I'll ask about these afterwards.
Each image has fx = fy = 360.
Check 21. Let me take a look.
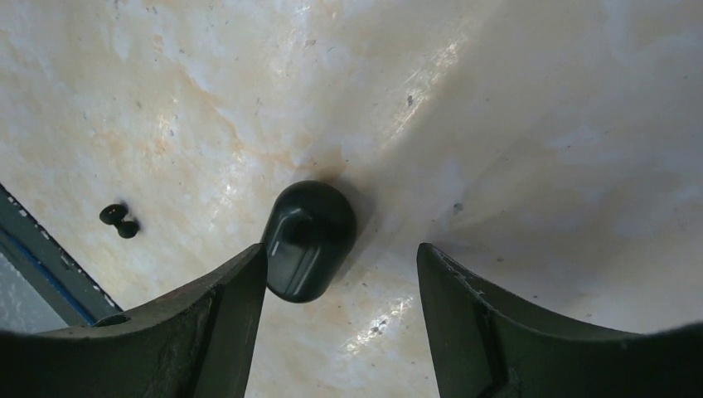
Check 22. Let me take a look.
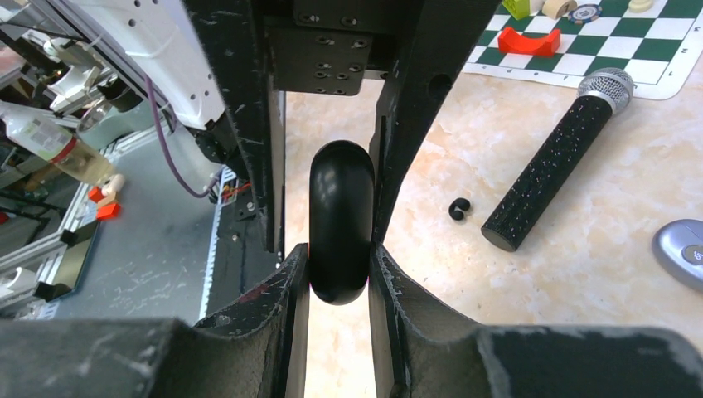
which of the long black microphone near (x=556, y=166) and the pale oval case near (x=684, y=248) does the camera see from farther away The long black microphone is further.
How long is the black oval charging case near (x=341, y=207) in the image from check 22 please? 6.1 cm or so.
